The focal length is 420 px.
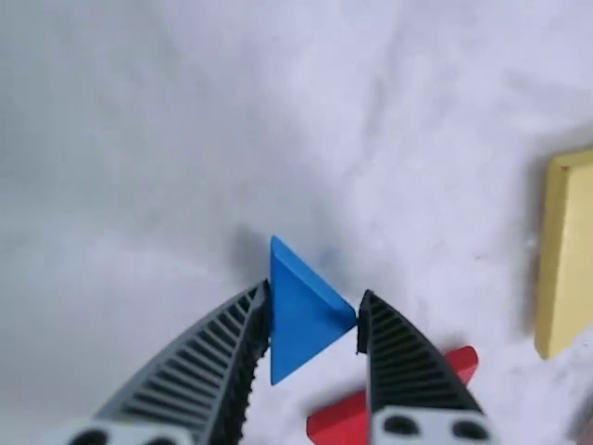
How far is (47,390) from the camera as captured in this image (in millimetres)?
154

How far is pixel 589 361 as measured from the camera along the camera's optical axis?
0.463ft

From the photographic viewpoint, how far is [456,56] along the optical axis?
3.68 inches

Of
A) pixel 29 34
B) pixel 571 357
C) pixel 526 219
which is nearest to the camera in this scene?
pixel 29 34

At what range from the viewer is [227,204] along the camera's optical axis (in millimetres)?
112

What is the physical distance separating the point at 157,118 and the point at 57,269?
0.192 ft

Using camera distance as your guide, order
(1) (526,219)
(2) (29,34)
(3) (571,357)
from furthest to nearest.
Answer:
(3) (571,357) > (1) (526,219) > (2) (29,34)

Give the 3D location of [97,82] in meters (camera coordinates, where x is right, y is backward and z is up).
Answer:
(-0.043, -0.097, 0.031)

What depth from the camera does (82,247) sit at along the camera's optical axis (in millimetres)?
121

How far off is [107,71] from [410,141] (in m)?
0.072

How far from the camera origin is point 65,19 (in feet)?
0.297

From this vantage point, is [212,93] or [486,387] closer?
[212,93]

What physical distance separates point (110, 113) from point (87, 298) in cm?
6.1

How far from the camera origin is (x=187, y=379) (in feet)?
0.288

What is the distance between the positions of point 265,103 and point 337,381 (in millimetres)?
101

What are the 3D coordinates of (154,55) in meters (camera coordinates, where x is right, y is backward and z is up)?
(-0.029, -0.094, 0.036)

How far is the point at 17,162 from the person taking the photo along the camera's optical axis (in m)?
0.107

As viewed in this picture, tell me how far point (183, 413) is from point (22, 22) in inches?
3.48

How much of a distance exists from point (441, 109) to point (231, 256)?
0.067 m

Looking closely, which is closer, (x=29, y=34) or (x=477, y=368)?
(x=29, y=34)

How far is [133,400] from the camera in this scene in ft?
0.274

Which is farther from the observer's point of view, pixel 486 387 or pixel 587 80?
pixel 486 387

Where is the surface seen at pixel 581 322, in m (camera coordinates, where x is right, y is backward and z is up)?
(0.085, -0.122, -0.030)
